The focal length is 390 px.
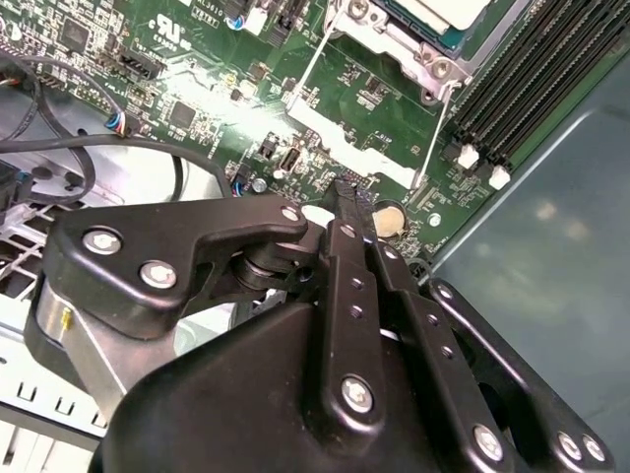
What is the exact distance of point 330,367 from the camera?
0.213 feet

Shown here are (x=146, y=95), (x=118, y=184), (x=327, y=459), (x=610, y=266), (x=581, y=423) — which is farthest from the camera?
(x=118, y=184)

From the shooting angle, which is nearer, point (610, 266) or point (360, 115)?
point (610, 266)

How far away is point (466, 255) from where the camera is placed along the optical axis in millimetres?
214

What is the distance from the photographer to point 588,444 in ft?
0.28

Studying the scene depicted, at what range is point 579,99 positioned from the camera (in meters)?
0.18

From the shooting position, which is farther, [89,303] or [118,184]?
[118,184]

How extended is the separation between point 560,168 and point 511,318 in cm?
7.4

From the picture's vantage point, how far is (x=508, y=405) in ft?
0.31

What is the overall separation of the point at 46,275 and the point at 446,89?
172 millimetres

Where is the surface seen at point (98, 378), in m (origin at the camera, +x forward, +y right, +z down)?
(0.066, -0.037, 0.025)

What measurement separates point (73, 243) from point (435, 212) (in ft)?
0.63

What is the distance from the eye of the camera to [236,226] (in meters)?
0.10

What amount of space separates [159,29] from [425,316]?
0.17 m

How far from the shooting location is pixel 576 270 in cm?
16.1

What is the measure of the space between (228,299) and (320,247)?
0.099ft

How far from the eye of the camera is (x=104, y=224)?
0.243ft

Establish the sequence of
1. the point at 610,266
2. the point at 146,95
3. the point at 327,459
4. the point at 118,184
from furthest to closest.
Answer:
1. the point at 118,184
2. the point at 146,95
3. the point at 610,266
4. the point at 327,459

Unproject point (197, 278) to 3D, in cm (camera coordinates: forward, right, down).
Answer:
(9.5, -2.8, 1.1)

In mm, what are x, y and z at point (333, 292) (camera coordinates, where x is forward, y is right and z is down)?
(86, 4, 13)

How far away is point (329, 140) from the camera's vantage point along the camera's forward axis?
203mm

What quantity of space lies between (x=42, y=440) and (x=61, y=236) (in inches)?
18.93

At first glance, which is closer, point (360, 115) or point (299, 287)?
point (299, 287)
